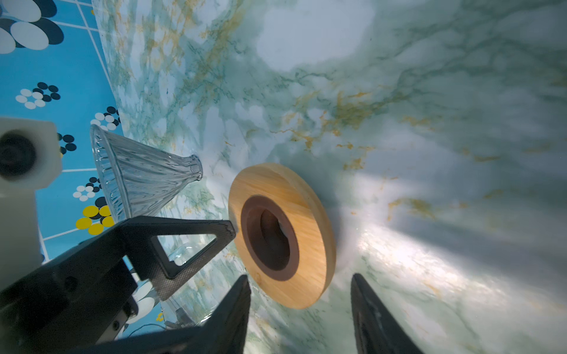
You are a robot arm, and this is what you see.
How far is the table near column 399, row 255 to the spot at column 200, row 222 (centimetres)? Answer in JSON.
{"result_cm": 14.2}
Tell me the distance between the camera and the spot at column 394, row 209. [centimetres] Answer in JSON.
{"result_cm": 10.8}
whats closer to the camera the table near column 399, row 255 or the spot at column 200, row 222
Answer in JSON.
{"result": "table near column 399, row 255"}
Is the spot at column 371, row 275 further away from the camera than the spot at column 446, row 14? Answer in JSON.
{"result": true}
